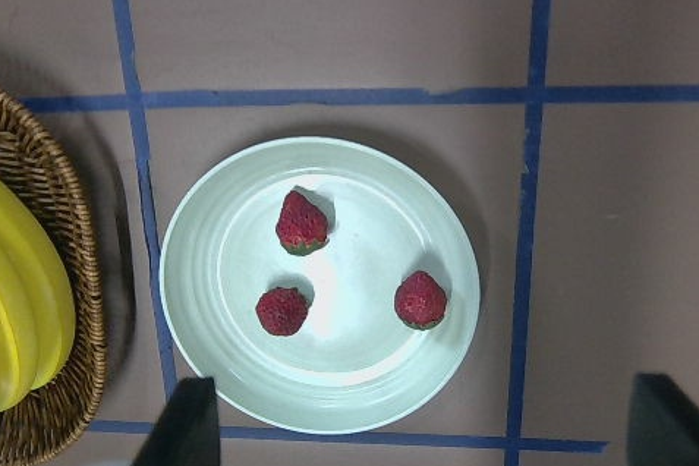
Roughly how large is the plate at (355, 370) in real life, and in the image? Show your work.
Physical size ≈ 19.6 cm
Opposite edges: (160, 285), (478, 285)
Size in pixels = 478 - 160 = 318 px
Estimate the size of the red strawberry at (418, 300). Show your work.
Physical size ≈ 3.1 cm
Opposite edges: (401, 283), (439, 321)
Size in pixels = sqrt((439 - 401)^2 + (321 - 283)^2) = 54 px
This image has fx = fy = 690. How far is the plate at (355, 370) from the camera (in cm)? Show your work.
Distance = focal length * physical size / size in pixels = 690 * 19.6 / 318 = 42.5 cm
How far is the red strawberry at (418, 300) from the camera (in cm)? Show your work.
Distance = focal length * physical size / size in pixels = 690 * 3.1 / 54 = 39.6 cm
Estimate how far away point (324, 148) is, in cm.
39.0
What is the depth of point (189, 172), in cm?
42.6
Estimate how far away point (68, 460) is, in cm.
51.1
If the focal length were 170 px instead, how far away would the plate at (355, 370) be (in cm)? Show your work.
Distance = focal length * physical size / size in pixels = 170 * 19.6 / 318 = 10.5 cm
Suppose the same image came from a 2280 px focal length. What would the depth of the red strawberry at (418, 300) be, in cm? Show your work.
Distance = focal length * physical size / size in pixels = 2280 * 3.1 / 54 = 130.9 cm
